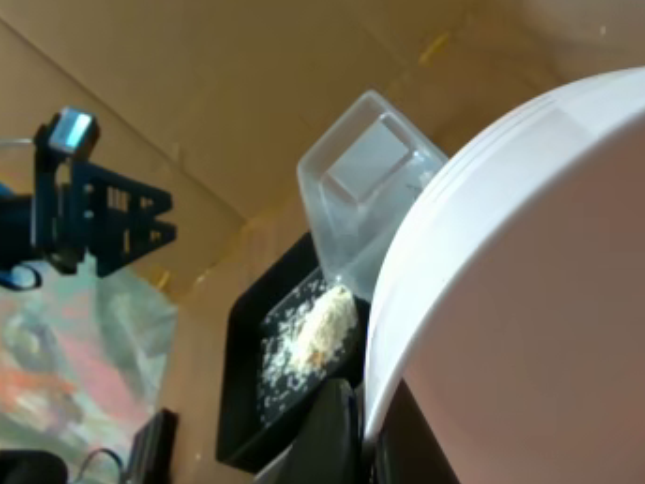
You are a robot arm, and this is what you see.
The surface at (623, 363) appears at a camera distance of 137 millimeters.
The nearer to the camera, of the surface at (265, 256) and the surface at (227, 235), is the surface at (265, 256).
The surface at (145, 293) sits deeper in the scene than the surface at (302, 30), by 206 millimeters.
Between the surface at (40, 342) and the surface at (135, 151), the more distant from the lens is the surface at (40, 342).
